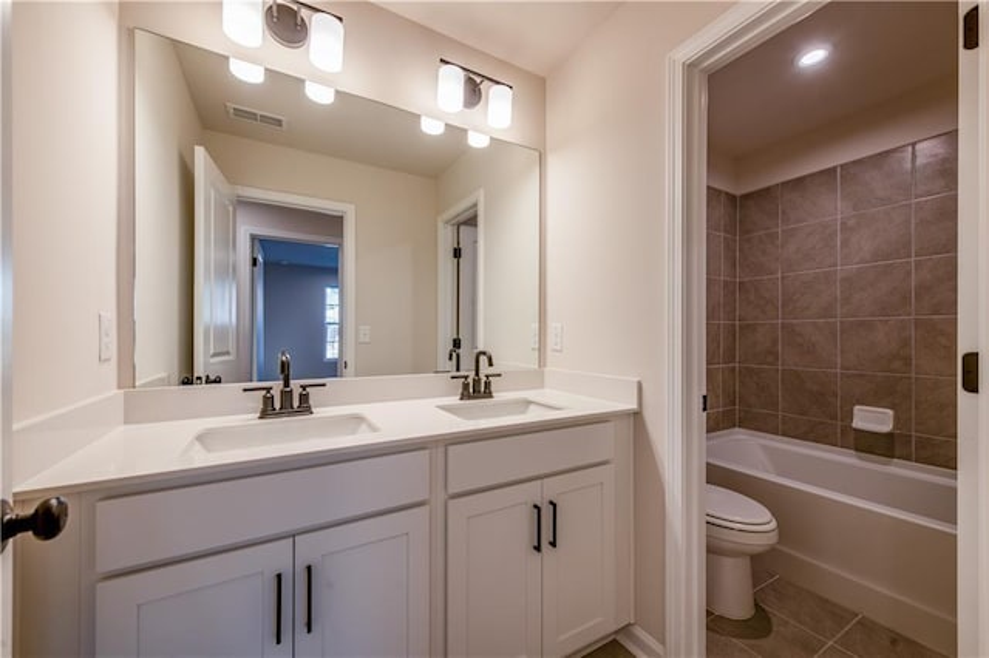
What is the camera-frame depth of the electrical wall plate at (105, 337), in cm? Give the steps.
Edge pixels: (105, 312), (105, 363)
Actual span across the line of sight ≈ 13.7 cm
Span in pixels = 363 - 312 = 51 px
Focal length ≈ 400 px
Depth = focal length · actual span / span in pixels = 400 · 13.7 / 51 = 107.5 cm
